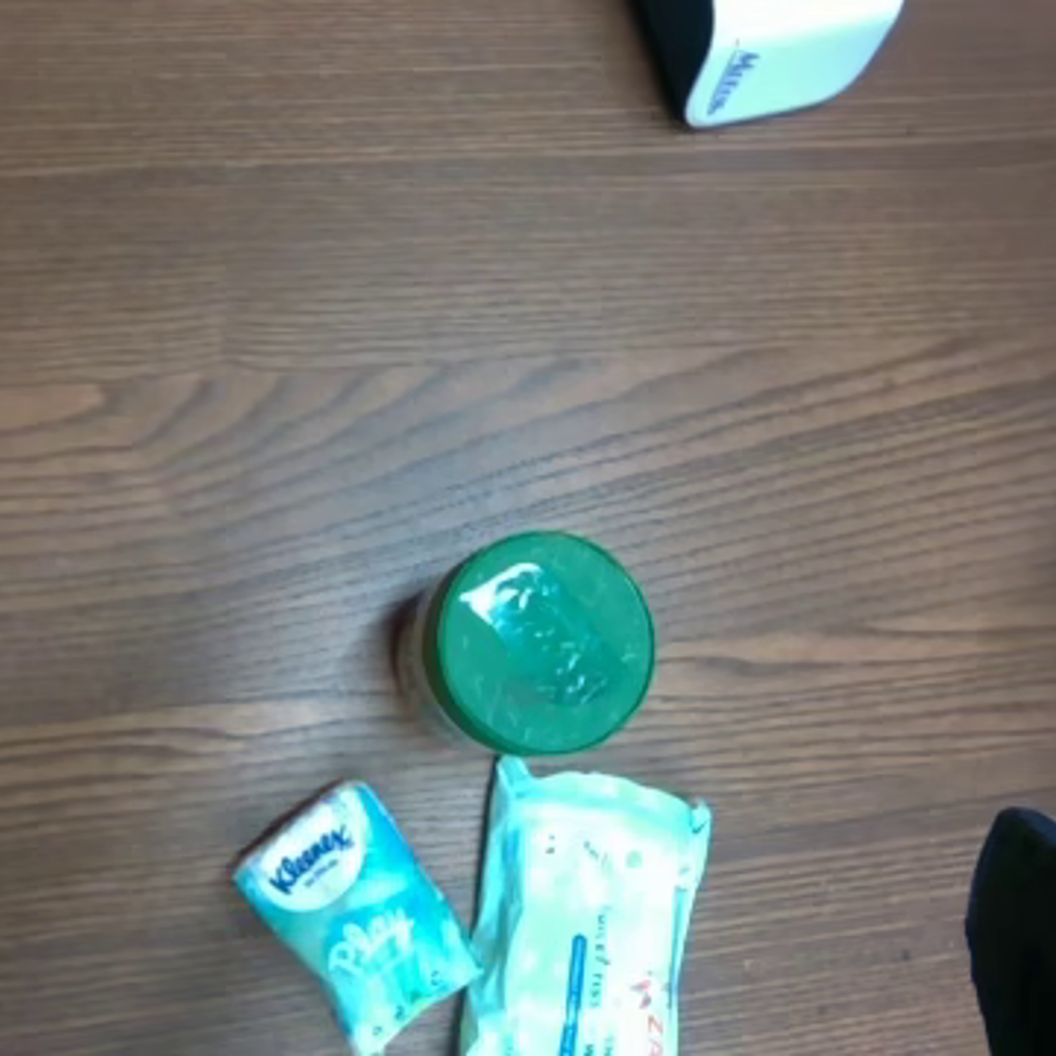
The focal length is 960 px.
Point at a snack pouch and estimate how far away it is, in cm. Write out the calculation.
Location: (594, 837)
Opposite edges: (483, 905), (683, 934)
Apparent size = √((683 - 483)² + (934 - 905)²) = 202 px
Real size ≈ 6.7 cm
Depth = focal length × real size / apparent size = 960 × 6.7 / 202 = 31.8 cm
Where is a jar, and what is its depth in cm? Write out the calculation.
Location: (526, 635)
Opposite edges: (454, 728), (618, 564)
Apparent size = √((618 - 454)² + (728 - 564)²) = 232 px
Real size ≈ 6.7 cm
Depth = focal length × real size / apparent size = 960 × 6.7 / 232 = 27.7 cm
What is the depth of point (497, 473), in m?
0.371
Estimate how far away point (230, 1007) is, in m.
0.320
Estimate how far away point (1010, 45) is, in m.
0.452
